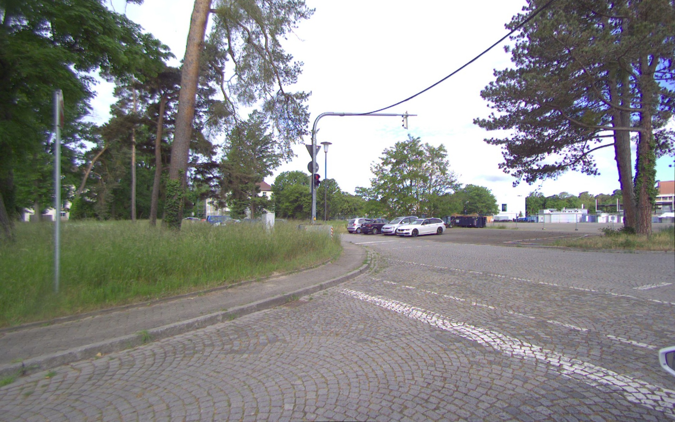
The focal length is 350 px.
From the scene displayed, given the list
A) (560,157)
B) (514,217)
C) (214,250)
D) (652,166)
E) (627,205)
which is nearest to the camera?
(214,250)

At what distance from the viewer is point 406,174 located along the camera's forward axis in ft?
121

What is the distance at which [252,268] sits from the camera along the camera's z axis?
27.3 feet

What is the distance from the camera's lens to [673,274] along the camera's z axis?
337 inches

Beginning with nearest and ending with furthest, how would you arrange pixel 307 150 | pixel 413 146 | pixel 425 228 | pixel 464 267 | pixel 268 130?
pixel 464 267, pixel 268 130, pixel 307 150, pixel 425 228, pixel 413 146

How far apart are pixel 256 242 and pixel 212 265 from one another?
1.90 meters

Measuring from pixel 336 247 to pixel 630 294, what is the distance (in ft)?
29.4

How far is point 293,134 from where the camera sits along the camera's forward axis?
13788mm

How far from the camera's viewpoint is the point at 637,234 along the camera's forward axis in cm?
1866

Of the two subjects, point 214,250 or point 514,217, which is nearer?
point 214,250

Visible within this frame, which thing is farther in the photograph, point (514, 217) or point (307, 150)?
point (514, 217)

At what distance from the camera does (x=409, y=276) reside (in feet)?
29.3

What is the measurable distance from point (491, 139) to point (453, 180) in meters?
20.4

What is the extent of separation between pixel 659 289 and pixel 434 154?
34.3 m

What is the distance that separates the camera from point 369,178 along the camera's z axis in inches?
1648

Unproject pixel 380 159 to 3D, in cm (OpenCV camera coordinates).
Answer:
(501, -642, 4250)

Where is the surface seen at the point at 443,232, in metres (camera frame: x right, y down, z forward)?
(8.32, 1.47, 27.71)

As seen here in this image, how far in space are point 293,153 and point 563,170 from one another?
1999 centimetres

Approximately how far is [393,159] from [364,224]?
10345 millimetres

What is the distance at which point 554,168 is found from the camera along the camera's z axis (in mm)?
23593

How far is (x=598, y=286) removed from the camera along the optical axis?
24.0ft

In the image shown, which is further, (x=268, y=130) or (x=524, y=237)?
(x=524, y=237)

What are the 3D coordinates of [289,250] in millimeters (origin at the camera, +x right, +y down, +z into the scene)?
(-1498, 1037, 10173)
